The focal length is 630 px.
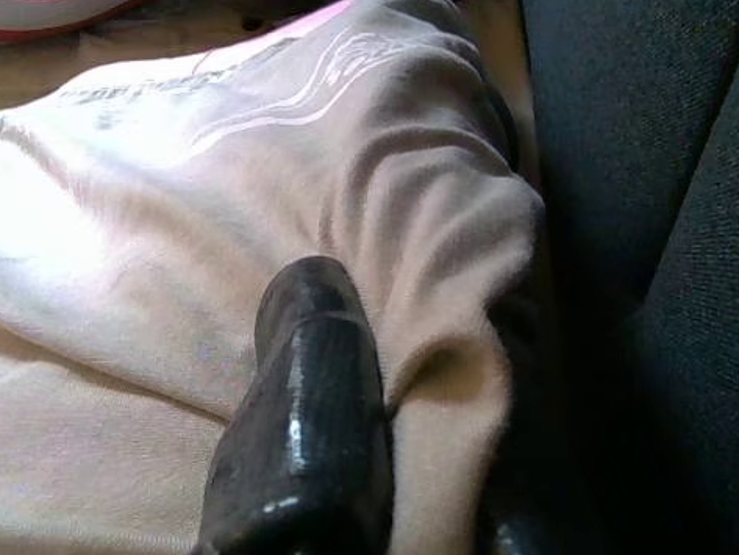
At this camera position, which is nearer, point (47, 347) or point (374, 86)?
point (47, 347)

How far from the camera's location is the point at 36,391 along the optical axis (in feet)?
0.366

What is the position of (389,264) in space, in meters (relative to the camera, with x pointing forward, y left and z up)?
(0.097, -0.003, 0.002)

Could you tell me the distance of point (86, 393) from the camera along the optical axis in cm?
11.0

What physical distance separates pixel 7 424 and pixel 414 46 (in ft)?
0.494

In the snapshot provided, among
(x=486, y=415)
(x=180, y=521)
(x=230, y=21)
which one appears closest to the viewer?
(x=486, y=415)

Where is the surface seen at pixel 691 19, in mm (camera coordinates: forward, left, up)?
(168, -85, 68)

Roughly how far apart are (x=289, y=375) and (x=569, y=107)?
30.5cm

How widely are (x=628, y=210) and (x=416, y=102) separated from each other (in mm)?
113

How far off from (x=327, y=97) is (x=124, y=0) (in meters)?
0.632

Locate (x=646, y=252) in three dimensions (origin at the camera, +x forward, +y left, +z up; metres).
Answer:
(0.214, -0.094, 0.008)

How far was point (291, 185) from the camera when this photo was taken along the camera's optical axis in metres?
0.132

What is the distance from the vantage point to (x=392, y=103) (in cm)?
14.8

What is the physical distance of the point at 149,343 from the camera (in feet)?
0.365

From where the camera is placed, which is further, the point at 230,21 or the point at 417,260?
the point at 230,21

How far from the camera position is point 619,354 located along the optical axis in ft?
0.763

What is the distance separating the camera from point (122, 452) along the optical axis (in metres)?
0.100

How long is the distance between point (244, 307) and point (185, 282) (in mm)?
17

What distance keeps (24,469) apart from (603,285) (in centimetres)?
22.1

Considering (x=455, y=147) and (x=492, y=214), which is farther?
(x=455, y=147)

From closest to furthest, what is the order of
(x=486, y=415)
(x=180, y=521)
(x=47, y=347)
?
(x=486, y=415), (x=180, y=521), (x=47, y=347)

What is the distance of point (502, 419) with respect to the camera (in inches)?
2.37

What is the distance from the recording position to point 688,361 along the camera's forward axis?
0.554 ft
